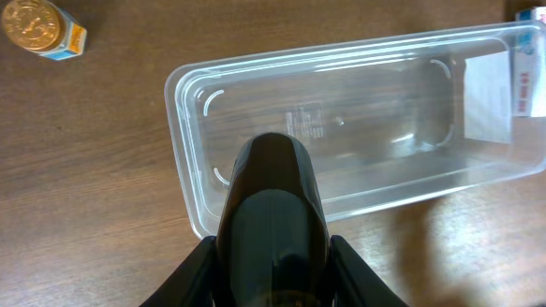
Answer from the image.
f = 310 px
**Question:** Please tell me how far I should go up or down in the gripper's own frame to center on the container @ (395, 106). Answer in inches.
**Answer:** down: 1.6 inches

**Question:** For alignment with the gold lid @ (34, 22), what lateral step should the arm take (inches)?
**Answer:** left: 7.3 inches

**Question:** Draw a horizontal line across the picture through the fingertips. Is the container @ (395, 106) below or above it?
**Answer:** above

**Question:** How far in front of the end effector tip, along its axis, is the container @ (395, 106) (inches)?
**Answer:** around 10.2 inches

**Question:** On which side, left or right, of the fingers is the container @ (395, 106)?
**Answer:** right

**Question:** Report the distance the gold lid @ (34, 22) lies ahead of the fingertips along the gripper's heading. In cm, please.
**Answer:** around 17.6 centimetres

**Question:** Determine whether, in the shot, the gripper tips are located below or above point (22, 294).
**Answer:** above

